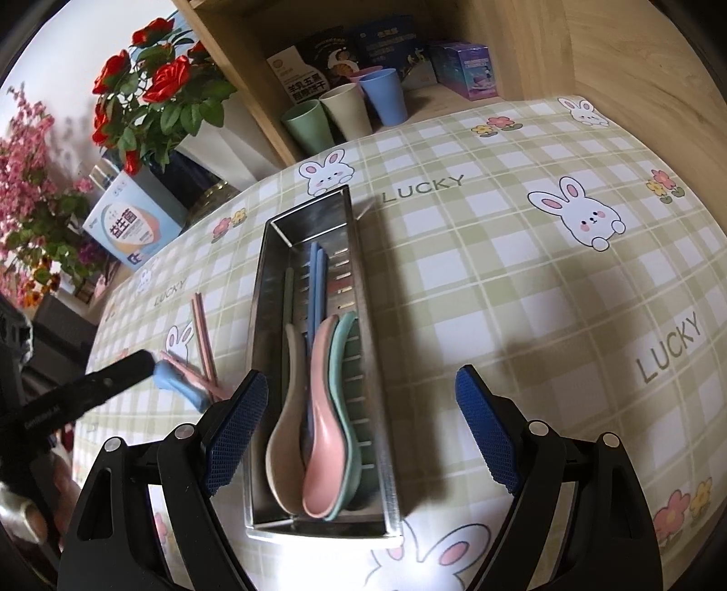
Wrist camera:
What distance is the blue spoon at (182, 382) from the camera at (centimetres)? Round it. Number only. 26
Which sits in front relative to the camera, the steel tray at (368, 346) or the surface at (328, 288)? steel tray at (368, 346)
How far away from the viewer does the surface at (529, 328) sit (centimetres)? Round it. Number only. 16
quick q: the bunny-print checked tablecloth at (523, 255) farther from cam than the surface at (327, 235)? no
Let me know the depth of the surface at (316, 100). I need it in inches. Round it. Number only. 15
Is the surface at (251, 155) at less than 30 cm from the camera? no
